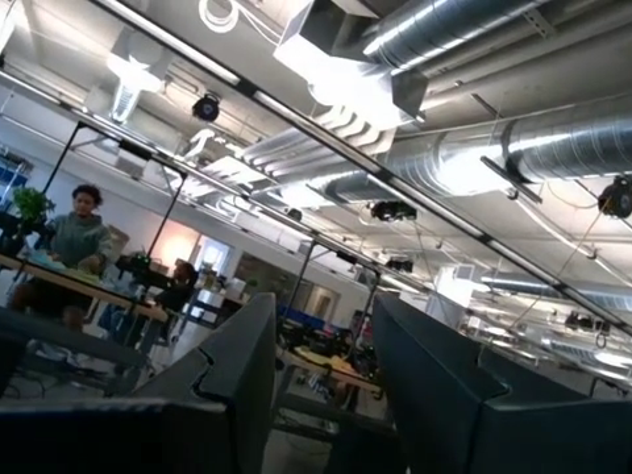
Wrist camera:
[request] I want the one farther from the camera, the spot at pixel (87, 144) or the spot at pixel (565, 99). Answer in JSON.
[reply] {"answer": "spot at pixel (87, 144)"}
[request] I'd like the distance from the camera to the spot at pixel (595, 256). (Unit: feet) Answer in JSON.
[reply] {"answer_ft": 14.5}
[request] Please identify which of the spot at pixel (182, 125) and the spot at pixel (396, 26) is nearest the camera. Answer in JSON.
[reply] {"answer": "spot at pixel (396, 26)"}
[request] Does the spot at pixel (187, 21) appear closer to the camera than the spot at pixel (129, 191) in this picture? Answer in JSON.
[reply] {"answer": true}
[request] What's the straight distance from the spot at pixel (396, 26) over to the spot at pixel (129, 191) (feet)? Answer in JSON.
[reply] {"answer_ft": 11.9}
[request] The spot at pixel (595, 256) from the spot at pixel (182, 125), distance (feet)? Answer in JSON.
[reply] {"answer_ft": 15.3}
